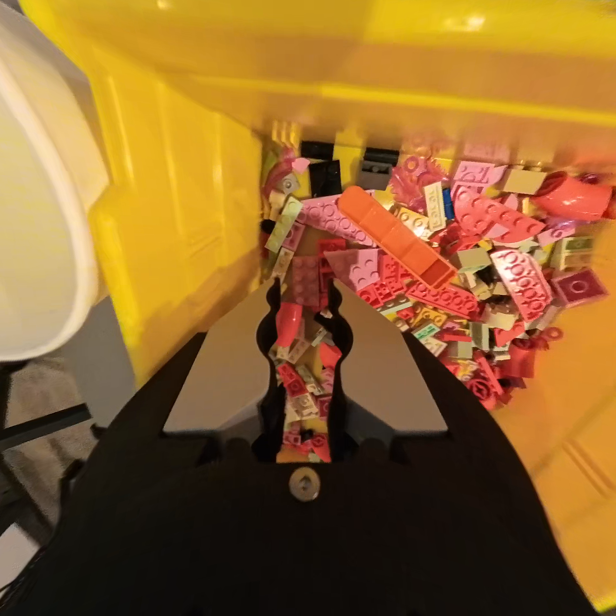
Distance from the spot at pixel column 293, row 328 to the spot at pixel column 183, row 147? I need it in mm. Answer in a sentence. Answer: It comes to 113 mm.
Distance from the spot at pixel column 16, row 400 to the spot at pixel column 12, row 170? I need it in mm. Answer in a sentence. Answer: It comes to 2290 mm.
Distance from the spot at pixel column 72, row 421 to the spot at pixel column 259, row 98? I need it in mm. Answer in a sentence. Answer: It comes to 1337 mm.
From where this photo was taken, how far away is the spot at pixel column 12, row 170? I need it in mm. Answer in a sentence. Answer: The spot at pixel column 12, row 170 sits about 49 mm away.
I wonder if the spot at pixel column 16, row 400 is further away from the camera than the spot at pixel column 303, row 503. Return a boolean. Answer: true
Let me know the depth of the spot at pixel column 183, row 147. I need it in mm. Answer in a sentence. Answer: It's roughly 78 mm from the lens.
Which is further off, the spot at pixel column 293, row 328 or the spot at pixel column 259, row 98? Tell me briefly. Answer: Looks like the spot at pixel column 293, row 328.
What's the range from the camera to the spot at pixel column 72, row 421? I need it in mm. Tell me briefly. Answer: Depth: 967 mm.
